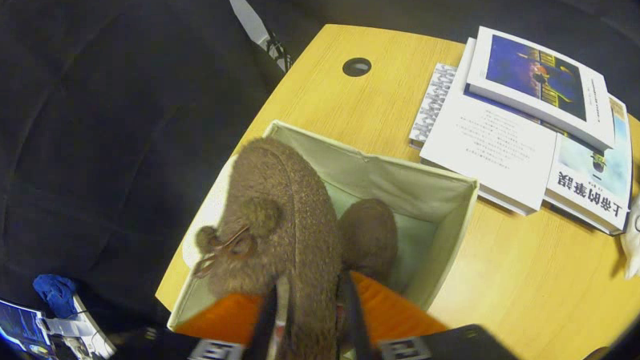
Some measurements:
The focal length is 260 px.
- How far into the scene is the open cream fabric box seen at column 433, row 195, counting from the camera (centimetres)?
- 22.9 centimetres
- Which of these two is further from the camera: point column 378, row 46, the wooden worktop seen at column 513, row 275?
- point column 378, row 46
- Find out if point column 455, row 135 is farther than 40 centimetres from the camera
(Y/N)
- N
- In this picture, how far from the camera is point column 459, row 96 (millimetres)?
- 300 millimetres
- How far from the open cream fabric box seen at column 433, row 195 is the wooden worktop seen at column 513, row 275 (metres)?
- 0.206 metres
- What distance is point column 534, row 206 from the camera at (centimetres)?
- 22.6 centimetres
